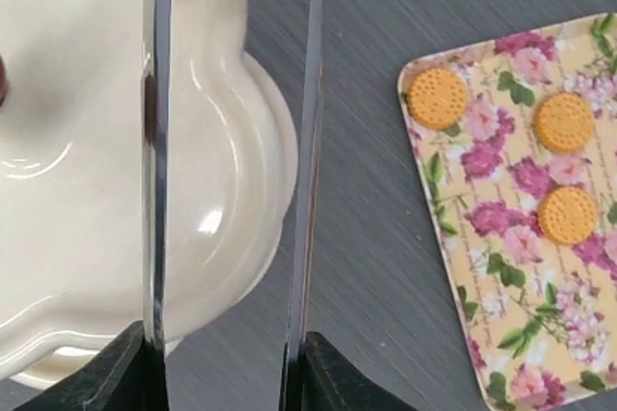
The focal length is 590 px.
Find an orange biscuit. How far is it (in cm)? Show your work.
Location: (564, 122)
Endpoints: (564, 93), (564, 152)
Apparent size = 152 - 93 = 59 px
True size ≈ 4.9 cm
Distance from the camera = focal length * true size / apparent size = 590 * 4.9 / 59 = 49.0 cm
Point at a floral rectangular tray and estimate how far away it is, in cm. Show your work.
Location: (570, 323)
Endpoints: (510, 36), (609, 389)
Apparent size = sqrt((609 - 510)^2 + (389 - 36)^2) = 367 px
True size ≈ 29.5 cm
Distance from the camera = focal length * true size / apparent size = 590 * 29.5 / 367 = 47.4 cm
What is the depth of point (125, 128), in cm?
20.7
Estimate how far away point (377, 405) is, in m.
0.091
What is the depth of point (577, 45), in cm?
48.3
